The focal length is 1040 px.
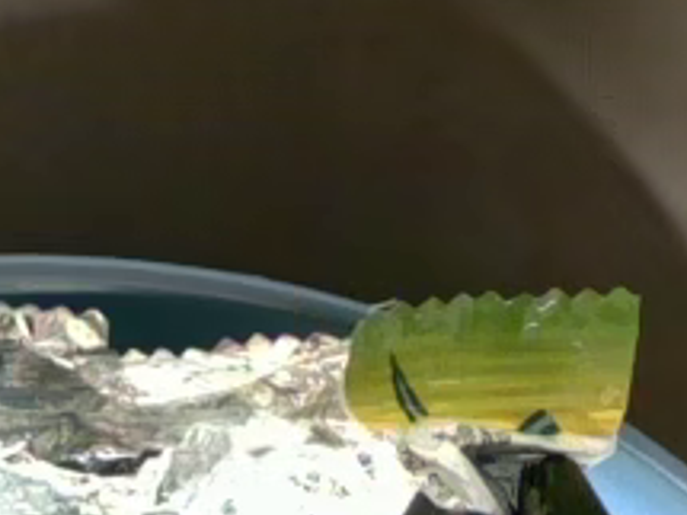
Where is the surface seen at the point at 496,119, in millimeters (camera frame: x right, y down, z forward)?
(22, -19, 143)

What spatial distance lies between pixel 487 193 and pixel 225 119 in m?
0.037

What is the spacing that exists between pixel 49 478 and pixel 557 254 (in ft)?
0.233

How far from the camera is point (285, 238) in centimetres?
14.5

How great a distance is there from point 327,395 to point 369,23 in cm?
5.7

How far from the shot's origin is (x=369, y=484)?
4.32 inches

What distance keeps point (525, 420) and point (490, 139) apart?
0.066m

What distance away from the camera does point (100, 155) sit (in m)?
0.142

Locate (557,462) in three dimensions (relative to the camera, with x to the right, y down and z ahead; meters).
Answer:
(0.018, 0.017, 0.089)

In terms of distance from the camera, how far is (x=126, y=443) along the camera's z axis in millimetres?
113

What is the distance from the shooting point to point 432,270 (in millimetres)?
146

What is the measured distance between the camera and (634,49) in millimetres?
142

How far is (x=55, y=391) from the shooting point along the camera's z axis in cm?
11.2

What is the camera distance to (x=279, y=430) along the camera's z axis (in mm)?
110

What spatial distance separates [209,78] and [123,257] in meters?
0.026

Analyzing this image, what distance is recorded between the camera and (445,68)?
0.465 feet

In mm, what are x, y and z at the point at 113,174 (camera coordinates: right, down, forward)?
(-30, -11, 143)

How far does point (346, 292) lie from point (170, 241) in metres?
0.024
